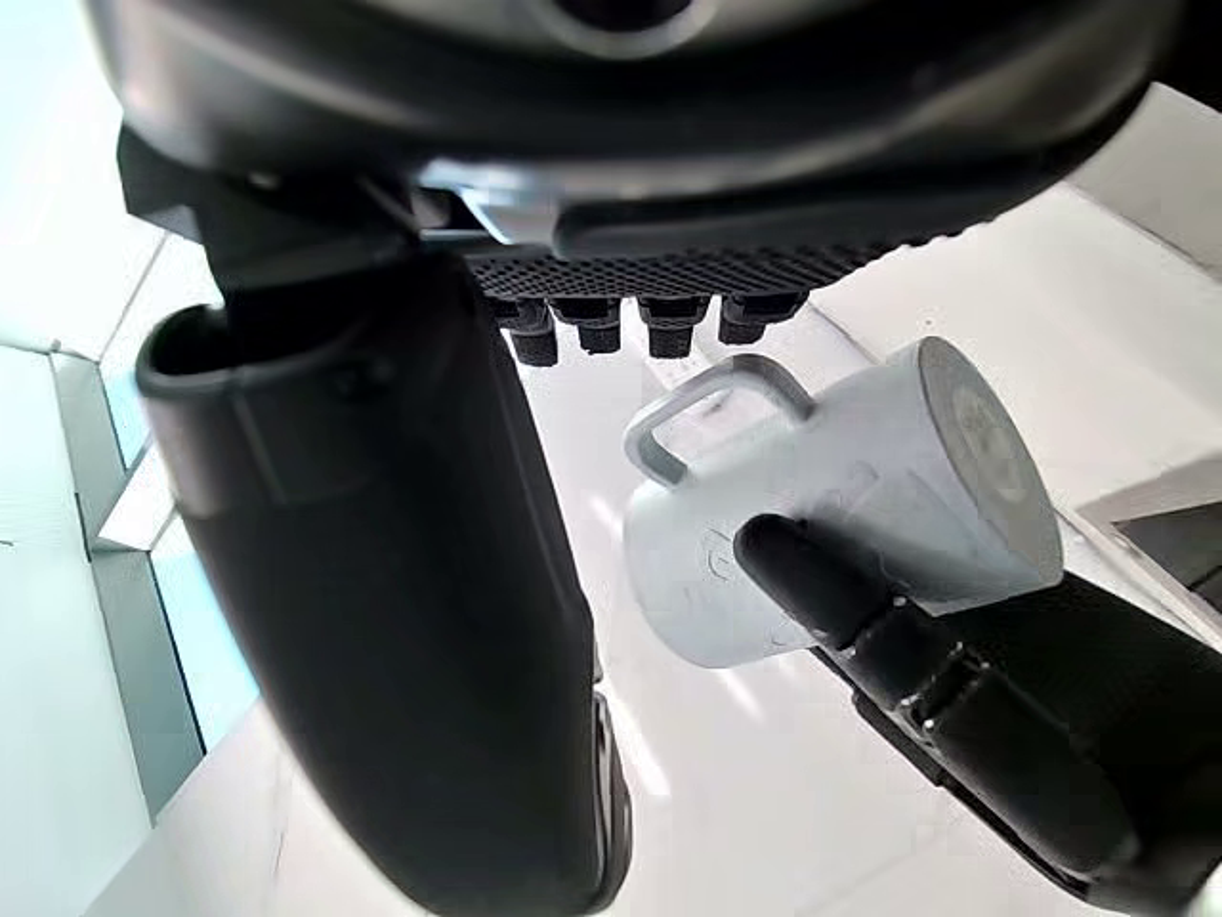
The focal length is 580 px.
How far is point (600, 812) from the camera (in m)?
0.078
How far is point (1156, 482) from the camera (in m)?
0.391
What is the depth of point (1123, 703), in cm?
13.5
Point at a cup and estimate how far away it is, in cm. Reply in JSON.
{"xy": [909, 463], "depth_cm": 14.2}
